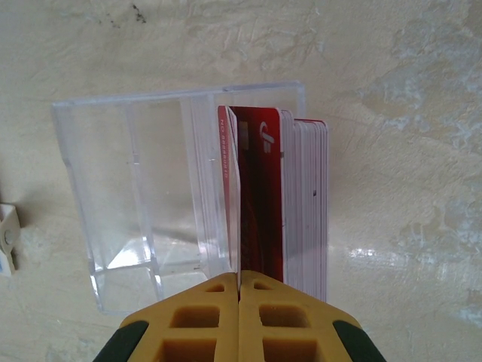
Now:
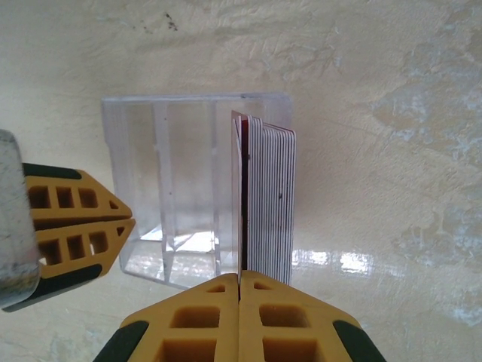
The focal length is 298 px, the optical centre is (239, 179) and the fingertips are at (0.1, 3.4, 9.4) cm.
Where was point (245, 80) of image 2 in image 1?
[221, 72]
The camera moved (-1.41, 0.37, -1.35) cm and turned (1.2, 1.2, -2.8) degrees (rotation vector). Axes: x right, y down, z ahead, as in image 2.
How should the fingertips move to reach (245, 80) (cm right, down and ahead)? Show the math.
Same point in image 1: (221, 72)
Lens distortion: small
With the camera's turn undone = (221, 72) rotated by (-1.2, -1.2, 2.8) degrees = (220, 78)
Parallax in x = 220 - 245 = -25 px
Pixels from centre = 220 - 239 = -19 px
Depth = (focal length * move right - pixels from centre * move ahead) / parallax = (298 * (-1.41) - (-19) * (-1.35)) / (-25) = (-420.18 - 25.65) / (-25) = -445.83 / (-25) = 17.8 cm
Right of the camera = (x - centre x) * depth / focal length = (245 - 239) * 17.8 / 298 = 0.4 cm
Down from the camera = (y - centre y) * depth / focal length = (80 - 179) * 17.8 / 298 = -5.9 cm
Offset = (right, down, depth) - fingertips = (0.4, -5.9, 17.8) - (0.1, 3.4, 9.4) = (0.3, -9.3, 8.4) cm
Is that point where the fingertips would close? no
